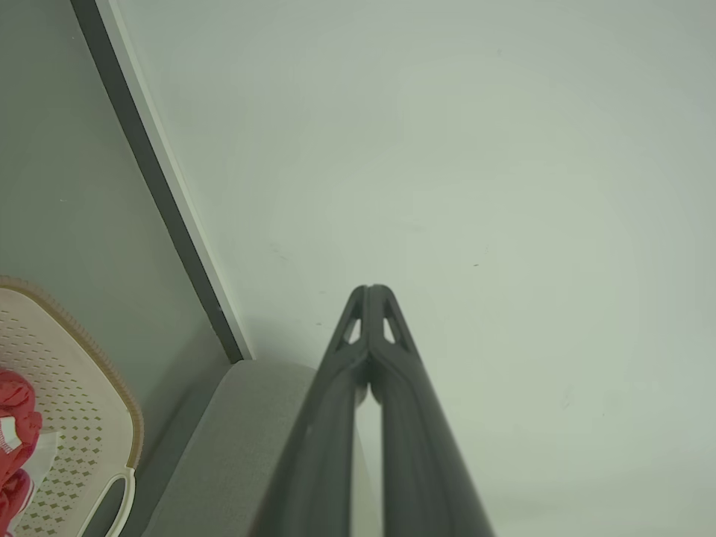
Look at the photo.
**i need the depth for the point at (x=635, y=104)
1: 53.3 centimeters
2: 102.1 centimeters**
1

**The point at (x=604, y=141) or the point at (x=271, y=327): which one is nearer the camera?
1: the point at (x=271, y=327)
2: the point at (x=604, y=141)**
2

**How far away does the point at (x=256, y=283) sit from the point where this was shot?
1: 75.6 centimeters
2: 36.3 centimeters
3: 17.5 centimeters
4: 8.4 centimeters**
1

